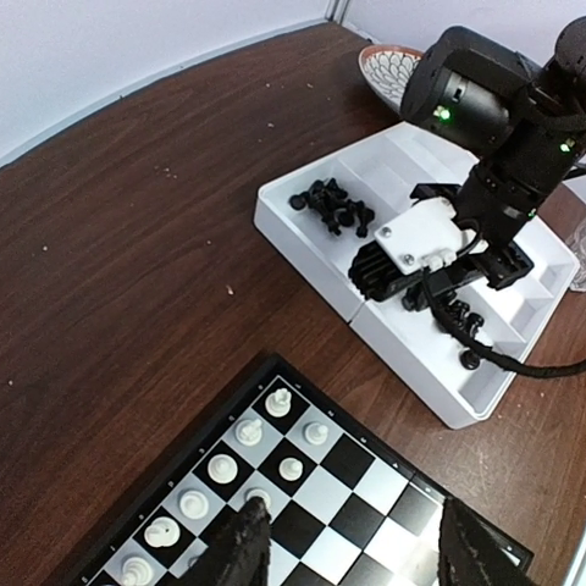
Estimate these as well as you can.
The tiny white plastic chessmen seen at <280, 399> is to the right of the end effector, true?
No
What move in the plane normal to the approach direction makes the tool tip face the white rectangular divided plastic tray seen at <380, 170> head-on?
0.028m right, 0.040m up
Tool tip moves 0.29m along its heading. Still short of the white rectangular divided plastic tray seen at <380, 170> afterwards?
Yes
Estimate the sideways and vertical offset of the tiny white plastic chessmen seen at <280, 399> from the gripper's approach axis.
0.050m left, 0.082m down
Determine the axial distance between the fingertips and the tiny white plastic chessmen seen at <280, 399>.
Around 0.154m
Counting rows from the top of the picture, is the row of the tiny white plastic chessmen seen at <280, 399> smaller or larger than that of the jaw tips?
Smaller
